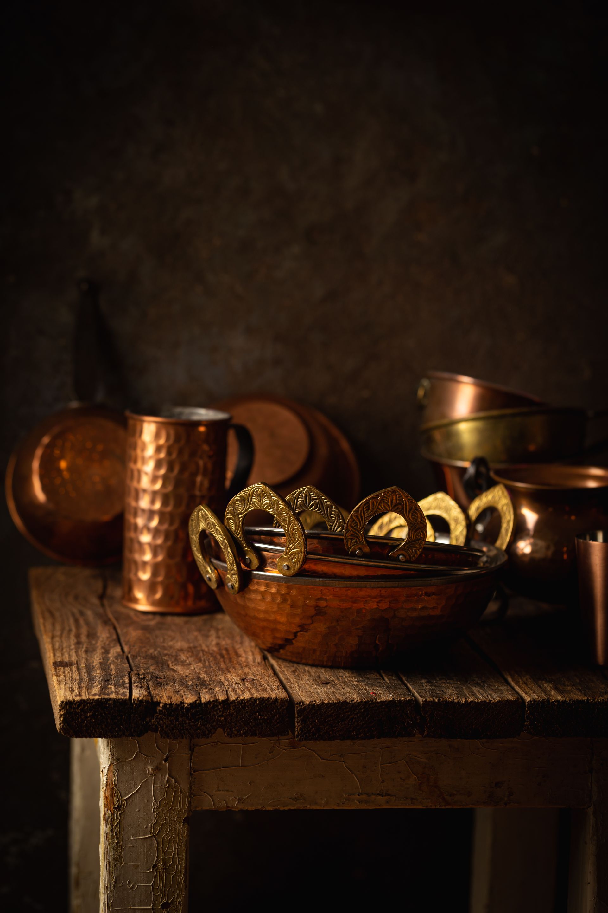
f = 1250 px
physically larger of the copper serving dish at (340,600), the copper tube container at (169,504) - the copper serving dish
the copper serving dish at (340,600) depth - 779 mm
true length of the brass pot at (508,436) - 128 mm
the copper serving dish at (340,600) → the copper tube container at (169,504) length - 189 mm
